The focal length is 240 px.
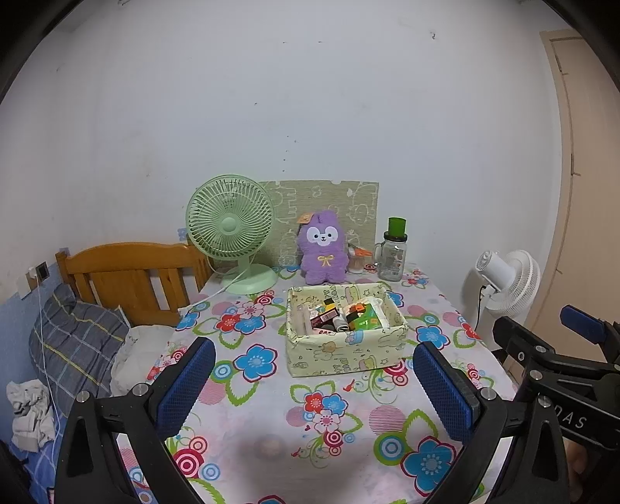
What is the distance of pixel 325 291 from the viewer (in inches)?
19.10

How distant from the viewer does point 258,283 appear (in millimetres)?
671

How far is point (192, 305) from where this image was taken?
22.77 inches

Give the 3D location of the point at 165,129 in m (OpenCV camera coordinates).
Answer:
(-0.494, -0.476, 0.582)

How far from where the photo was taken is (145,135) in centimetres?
57.8

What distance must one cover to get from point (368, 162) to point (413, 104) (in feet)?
0.90

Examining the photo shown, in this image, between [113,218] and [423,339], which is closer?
[423,339]

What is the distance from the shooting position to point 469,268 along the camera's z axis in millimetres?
864

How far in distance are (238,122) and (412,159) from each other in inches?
22.56

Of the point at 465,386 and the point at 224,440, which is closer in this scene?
the point at 465,386

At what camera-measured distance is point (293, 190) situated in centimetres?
71.7

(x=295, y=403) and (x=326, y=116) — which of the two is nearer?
(x=295, y=403)

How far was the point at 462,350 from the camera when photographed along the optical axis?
1.371 feet

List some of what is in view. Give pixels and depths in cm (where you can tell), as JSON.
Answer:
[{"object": "green desk fan", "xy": [232, 229], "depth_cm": 52.4}, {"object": "flowered table", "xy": [271, 392], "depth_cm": 35.9}, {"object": "pale fabric box", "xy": [344, 330]}, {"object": "wooden headboard", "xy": [131, 275], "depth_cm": 76.3}, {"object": "purple plush toy", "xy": [322, 251], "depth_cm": 67.9}, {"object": "green lid", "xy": [396, 226], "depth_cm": 65.0}]

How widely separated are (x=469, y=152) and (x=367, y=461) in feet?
3.15

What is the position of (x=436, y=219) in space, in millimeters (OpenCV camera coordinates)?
(453, -188, 773)

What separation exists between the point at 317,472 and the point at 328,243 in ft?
1.88

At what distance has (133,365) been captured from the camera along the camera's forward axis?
46.4 centimetres
